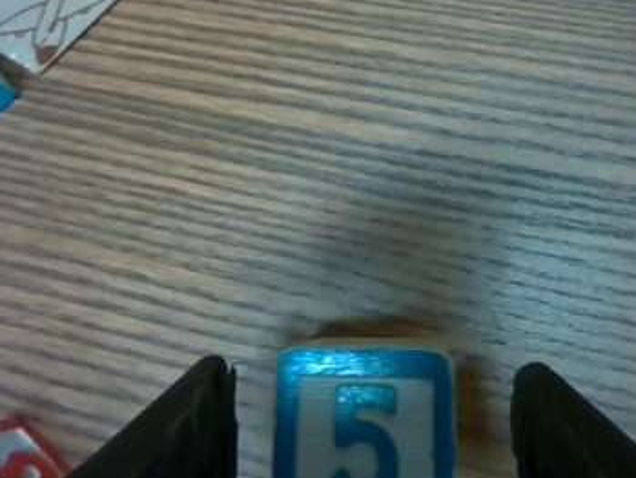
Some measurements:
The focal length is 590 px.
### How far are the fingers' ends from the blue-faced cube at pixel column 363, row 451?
10 millimetres

